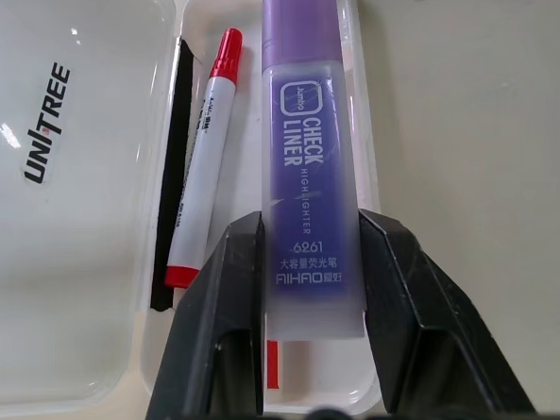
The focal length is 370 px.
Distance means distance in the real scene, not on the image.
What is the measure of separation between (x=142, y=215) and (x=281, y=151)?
89 mm

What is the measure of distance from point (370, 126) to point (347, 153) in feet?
0.217

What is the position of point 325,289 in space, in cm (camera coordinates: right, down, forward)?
(1.0, 1.8, 8.4)

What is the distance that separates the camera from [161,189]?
6.29 inches

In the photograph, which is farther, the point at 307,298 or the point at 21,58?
the point at 21,58

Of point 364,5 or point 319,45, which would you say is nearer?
point 319,45

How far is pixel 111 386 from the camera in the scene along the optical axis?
0.134m

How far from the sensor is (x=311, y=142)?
92mm

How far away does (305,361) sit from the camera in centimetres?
12.9

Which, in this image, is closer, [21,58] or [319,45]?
[319,45]

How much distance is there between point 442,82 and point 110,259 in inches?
5.85

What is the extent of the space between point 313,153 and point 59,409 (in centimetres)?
11.5

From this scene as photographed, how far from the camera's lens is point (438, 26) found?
15.8cm

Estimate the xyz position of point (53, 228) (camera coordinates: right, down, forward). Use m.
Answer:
(-0.082, 0.007, 0.134)

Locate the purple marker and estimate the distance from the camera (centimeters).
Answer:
[306, 166], 9.1 centimeters

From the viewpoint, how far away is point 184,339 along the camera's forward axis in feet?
0.199

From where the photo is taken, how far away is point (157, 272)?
0.486 ft

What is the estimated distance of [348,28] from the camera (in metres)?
0.171
